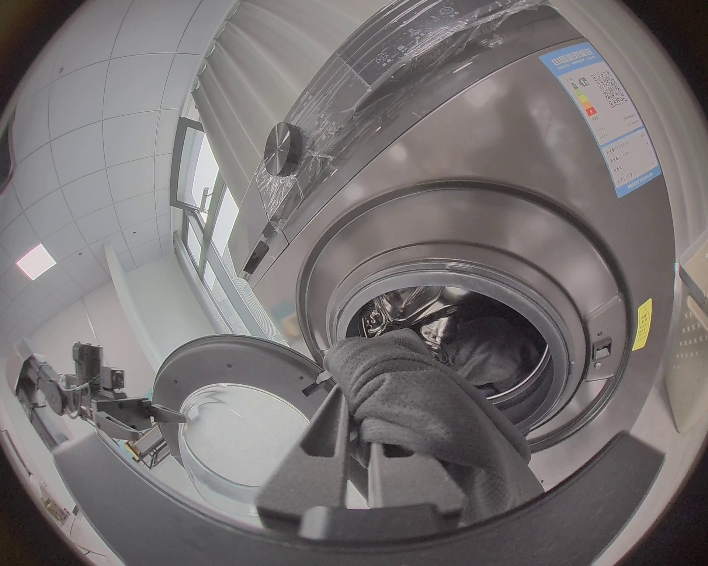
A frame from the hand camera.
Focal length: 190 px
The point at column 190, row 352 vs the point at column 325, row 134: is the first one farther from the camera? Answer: Yes
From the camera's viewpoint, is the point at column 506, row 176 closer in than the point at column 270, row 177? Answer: Yes
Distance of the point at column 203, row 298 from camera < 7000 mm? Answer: Yes
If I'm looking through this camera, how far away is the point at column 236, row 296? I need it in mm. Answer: 2476 mm or so.
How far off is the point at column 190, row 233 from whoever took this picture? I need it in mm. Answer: Roughly 2496 mm from the viewpoint.
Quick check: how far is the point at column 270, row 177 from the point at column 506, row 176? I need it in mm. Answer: Straight line: 246 mm.
